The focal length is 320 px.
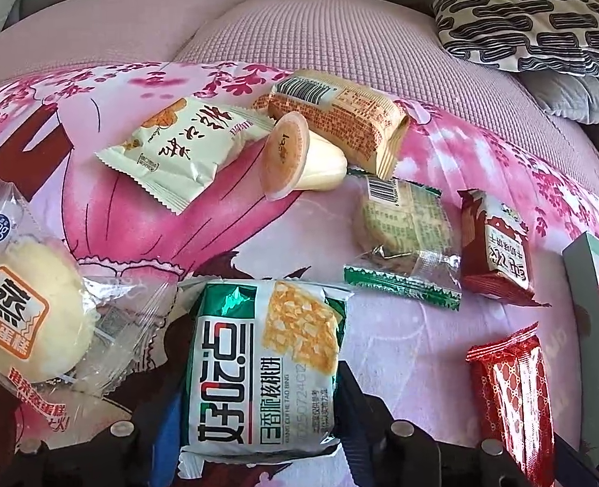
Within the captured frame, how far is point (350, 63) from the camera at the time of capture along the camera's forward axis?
11.75 inches

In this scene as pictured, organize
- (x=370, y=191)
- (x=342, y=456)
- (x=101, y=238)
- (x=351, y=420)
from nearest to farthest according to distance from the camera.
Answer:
(x=351, y=420) < (x=342, y=456) < (x=101, y=238) < (x=370, y=191)

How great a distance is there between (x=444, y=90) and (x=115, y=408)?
1.310 ft

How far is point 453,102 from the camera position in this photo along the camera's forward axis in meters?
0.304

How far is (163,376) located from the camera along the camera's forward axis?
110 millimetres

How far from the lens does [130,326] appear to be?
117 millimetres

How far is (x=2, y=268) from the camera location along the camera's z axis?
7.3 centimetres

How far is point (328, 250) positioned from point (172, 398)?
100 millimetres

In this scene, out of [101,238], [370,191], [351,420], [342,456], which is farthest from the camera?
[370,191]

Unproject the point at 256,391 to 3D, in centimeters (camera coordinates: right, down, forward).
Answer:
(-1.3, 4.7, 9.2)

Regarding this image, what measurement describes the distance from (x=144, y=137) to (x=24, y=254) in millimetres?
97

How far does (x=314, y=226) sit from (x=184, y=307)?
76 millimetres

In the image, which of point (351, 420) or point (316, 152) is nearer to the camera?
point (351, 420)

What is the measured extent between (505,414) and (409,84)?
0.308 meters

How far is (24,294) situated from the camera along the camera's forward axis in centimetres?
7.3

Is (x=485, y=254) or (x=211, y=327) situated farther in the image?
(x=485, y=254)

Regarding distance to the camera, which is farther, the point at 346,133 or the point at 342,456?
the point at 346,133

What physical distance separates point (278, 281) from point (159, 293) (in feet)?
0.179

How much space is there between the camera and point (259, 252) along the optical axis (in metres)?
0.149

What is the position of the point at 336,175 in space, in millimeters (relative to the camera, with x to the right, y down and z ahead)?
(21, -37, 170)

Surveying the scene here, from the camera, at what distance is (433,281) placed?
0.480 ft

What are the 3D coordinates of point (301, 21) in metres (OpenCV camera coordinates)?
(0.013, -0.296, 0.348)

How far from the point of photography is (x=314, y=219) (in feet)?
0.545
